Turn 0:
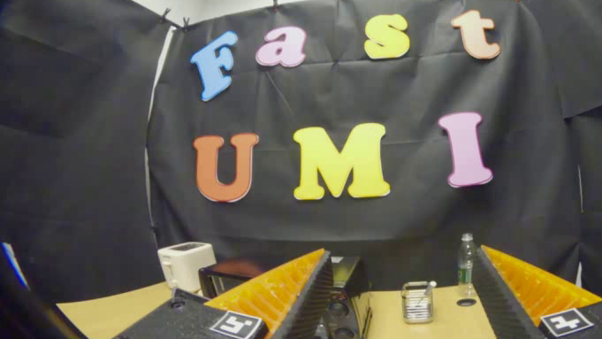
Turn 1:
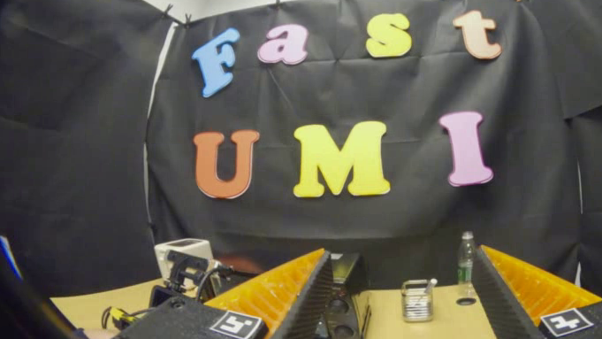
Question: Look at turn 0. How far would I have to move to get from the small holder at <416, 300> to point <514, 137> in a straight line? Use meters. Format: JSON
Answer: {"value_m": 0.769}

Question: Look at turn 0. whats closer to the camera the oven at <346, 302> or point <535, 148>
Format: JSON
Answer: {"value": "oven at <346, 302>"}

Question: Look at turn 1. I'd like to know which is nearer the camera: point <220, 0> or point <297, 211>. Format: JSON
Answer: {"value": "point <297, 211>"}

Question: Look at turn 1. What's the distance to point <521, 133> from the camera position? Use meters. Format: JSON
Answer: {"value_m": 0.811}

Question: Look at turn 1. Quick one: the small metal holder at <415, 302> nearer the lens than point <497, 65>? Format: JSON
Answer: {"value": true}

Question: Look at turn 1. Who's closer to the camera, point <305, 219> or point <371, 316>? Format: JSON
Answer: {"value": "point <371, 316>"}

